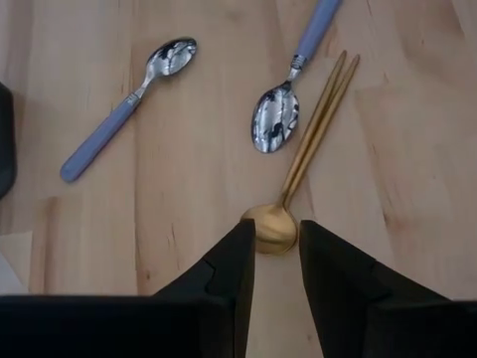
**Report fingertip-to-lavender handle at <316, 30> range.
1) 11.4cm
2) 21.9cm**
2

